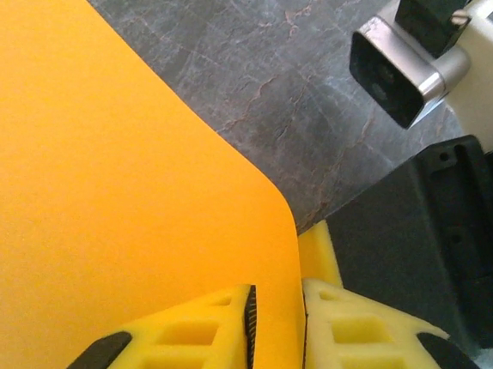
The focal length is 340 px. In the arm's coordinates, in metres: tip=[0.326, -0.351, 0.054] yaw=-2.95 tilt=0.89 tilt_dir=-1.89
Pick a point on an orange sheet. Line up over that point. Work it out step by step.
Orange sheet: at (134, 214)
Spot straight below the gripper: (224, 291)
Gap right in the picture ≈ -0.035 m
Gap up in the picture ≈ 0.026 m
Picture right, in the arm's axes = (cos(yaw), sin(yaw)) = (cos(-2.95), sin(-2.95)) = (-0.982, -0.190)
Picture up, in the arm's axes = (-sin(yaw), cos(yaw)) = (0.190, -0.982)
Move = gap right × picture right + gap up × picture up = -0.035 × (-0.982, -0.190) + 0.026 × (0.190, -0.982) = (0.039, -0.019) m
Goal = tip + move = (0.326, -0.351) + (0.039, -0.019) = (0.365, -0.370) m
Length of the move = √(0.039² + (-0.019)²) = 0.043 m
Lined up before the move (within 0.02 m)? 0.043 ≥ 0.02, so no
